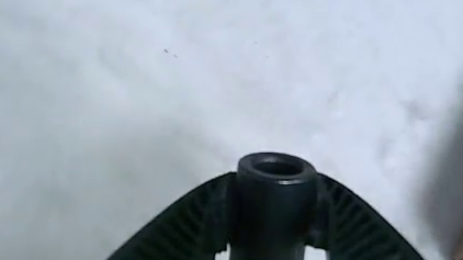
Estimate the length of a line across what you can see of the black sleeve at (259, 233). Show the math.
Physical size ≈ 1.9 cm
Opposite edges: (231, 230), (307, 238)
Size in the image = √((307 − 231)² + (238 − 230)²) = 76 px
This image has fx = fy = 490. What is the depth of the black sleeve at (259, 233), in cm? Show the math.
Depth = focal length × physical size / size in the image = 490 × 1.9 / 76 = 12.2 cm
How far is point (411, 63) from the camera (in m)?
0.254
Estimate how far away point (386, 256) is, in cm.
9.8
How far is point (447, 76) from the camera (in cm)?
25.5
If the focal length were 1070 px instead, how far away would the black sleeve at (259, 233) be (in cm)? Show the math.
Depth = focal length × physical size / size in the image = 1070 × 1.9 / 76 = 26.8 cm
